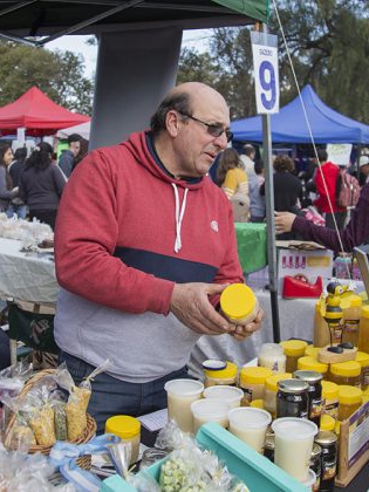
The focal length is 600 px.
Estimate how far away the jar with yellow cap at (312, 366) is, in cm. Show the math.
Edge pixels: (297, 362), (328, 367)
Real size ≈ 10.2 cm
Size in pixels = √((328 - 297)² + (367 - 362)²) = 31 px
Depth = focal length × real size / size in pixels = 600 × 10.2 / 31 = 197.4 cm
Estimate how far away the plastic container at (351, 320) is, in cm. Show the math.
Edge pixels: (355, 294), (349, 343)
Real size ≈ 19.1 cm
Size in pixels = √((355 - 349)² + (343 - 294)²) = 49 px
Depth = focal length × real size / size in pixels = 600 × 19.1 / 49 = 233.9 cm
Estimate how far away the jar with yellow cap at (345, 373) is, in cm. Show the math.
Edge pixels: (329, 373), (361, 373)
Real size ≈ 10.6 cm
Size in pixels = 361 - 329 = 32 px
Depth = focal length × real size / size in pixels = 600 × 10.6 / 32 = 198.8 cm
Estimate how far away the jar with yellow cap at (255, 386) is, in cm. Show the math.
Edge pixels: (249, 365), (249, 403)
Real size ≈ 11.7 cm
Size in pixels = 403 - 365 = 38 px
Depth = focal length × real size / size in pixels = 600 × 11.7 / 38 = 184.7 cm
